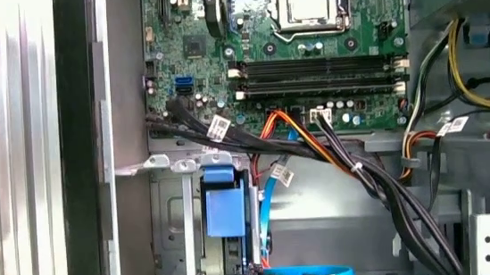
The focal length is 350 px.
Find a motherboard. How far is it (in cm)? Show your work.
Position in the image: (265, 20)
Edge pixels: (145, 32), (405, 32)
Span in pixels = 405 - 145 = 260 px
Actual span ≈ 24.4 cm
Distance = focal length * actual span / span in pixels = 350 * 24.4 / 260 = 32.8 cm
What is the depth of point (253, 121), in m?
0.34
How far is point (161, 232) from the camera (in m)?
0.36
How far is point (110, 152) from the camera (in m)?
0.19
